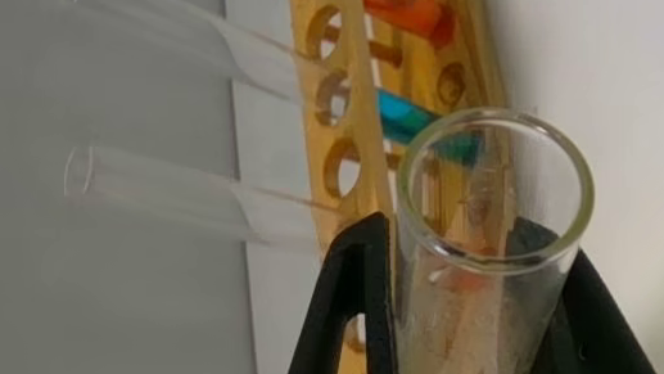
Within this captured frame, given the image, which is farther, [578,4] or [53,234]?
[53,234]

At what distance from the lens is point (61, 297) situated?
1.405ft

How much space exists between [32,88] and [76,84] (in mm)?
26

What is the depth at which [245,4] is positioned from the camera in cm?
55.5

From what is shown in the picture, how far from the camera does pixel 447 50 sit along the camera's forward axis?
373 millimetres

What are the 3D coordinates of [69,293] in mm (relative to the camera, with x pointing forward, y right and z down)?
(432, -134, 56)

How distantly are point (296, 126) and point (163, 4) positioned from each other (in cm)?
12.9

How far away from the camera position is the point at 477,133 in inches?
4.34

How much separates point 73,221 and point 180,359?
0.093m

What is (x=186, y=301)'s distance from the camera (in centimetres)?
47.1

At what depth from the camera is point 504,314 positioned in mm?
102

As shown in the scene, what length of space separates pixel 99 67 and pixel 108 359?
0.561 feet

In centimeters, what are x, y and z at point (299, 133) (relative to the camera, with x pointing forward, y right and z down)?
(48.3, -1.8, -3.0)

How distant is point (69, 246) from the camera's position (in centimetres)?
44.2

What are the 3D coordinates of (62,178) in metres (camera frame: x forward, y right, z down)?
(0.454, -0.143, -0.003)

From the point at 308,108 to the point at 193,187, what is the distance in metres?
0.197

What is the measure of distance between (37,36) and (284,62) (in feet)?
0.452

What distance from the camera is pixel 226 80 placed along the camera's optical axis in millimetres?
555

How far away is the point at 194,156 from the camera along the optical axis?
0.514 metres
